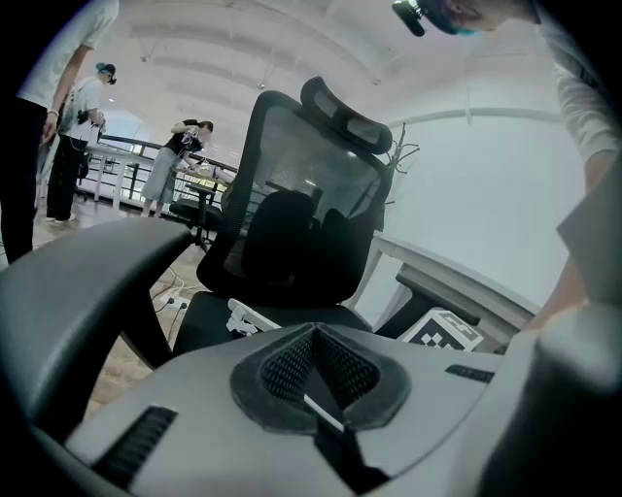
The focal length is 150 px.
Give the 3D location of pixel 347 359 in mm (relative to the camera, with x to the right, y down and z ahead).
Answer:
(19, 62, 72)

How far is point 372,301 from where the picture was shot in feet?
3.88

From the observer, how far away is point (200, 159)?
152.1cm

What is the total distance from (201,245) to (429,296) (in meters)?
1.60

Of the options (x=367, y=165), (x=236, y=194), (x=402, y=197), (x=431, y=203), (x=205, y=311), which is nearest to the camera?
(x=205, y=311)

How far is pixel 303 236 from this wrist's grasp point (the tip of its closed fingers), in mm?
288

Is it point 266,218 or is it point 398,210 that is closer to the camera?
point 266,218

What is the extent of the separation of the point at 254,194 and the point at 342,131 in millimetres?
369

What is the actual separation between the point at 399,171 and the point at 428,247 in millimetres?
754

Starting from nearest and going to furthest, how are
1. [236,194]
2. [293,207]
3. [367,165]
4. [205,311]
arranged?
[205,311] → [236,194] → [293,207] → [367,165]

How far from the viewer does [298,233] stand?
0.37 m

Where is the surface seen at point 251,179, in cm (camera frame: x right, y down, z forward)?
(-14.3, -16.3, 29.8)

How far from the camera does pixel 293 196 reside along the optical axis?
1.160 feet

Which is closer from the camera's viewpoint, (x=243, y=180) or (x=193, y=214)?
(x=243, y=180)

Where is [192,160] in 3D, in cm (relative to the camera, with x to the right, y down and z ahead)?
(-152.8, -114.2, 136.4)

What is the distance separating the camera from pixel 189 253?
3.752ft

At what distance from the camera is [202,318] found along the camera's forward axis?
22.5 centimetres

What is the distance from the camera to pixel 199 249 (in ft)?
4.28

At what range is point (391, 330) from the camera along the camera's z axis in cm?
38.7

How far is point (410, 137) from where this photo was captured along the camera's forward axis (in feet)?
3.72

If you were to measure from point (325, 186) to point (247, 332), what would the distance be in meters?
0.40

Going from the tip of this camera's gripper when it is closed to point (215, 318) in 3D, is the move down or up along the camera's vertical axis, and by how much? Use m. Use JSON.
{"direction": "down", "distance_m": 0.081}

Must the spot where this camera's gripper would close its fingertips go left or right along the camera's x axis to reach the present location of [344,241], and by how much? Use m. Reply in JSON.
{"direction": "right", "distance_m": 0.085}

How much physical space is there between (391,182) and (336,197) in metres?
0.28

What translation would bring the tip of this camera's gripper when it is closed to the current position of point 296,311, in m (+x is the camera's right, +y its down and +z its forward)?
(-0.058, 0.119, 0.292)

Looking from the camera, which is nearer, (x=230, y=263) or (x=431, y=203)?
(x=230, y=263)

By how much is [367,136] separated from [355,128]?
2.13 inches
